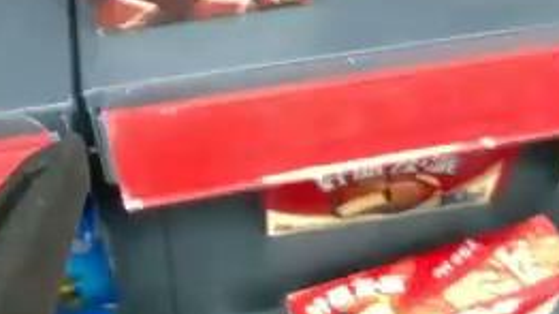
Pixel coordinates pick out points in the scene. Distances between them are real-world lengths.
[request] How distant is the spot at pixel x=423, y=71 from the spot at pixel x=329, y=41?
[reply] 0.045 metres
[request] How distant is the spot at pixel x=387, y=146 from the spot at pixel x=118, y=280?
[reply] 0.455 metres
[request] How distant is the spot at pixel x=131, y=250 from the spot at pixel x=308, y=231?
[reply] 0.184 metres
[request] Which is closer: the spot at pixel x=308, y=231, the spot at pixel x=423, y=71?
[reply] the spot at pixel x=423, y=71
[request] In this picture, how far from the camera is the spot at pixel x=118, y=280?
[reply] 0.701 metres
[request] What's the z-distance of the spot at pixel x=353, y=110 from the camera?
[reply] 0.312 metres
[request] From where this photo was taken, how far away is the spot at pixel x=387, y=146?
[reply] 0.320 metres
